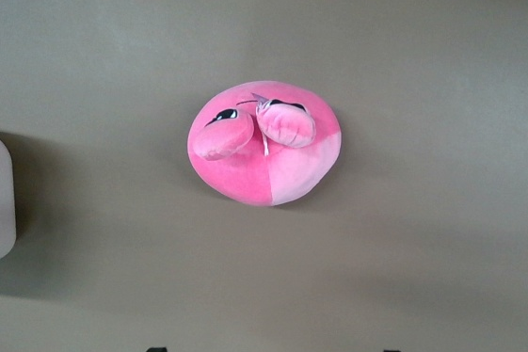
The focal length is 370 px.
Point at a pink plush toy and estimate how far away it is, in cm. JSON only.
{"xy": [264, 140], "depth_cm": 36.2}
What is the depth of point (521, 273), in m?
0.575
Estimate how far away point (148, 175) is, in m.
0.531
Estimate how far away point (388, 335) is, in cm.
60.6
